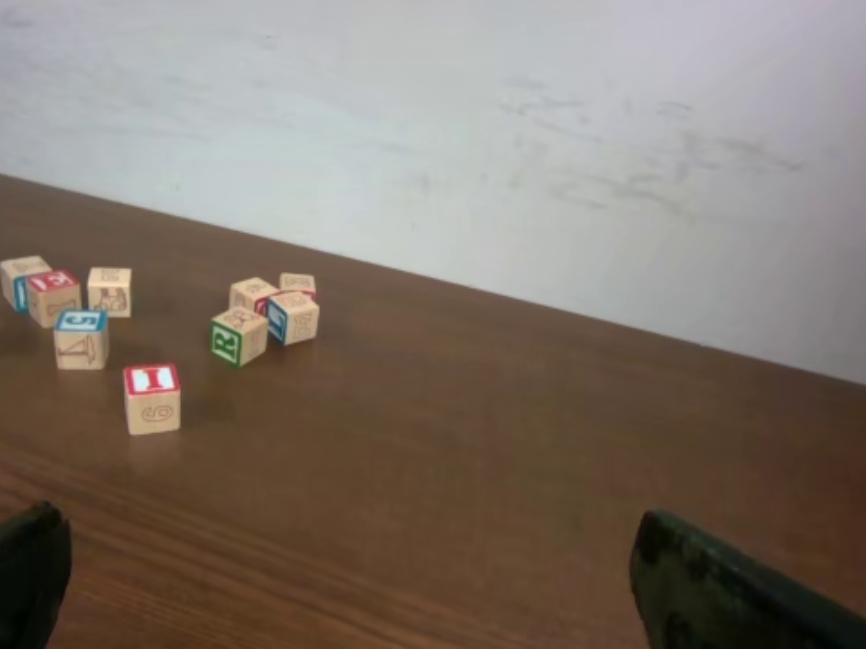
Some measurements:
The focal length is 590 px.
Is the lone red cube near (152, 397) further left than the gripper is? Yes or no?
Yes
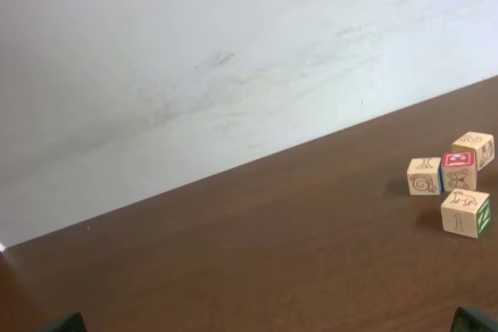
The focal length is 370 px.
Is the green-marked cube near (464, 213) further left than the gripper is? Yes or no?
No
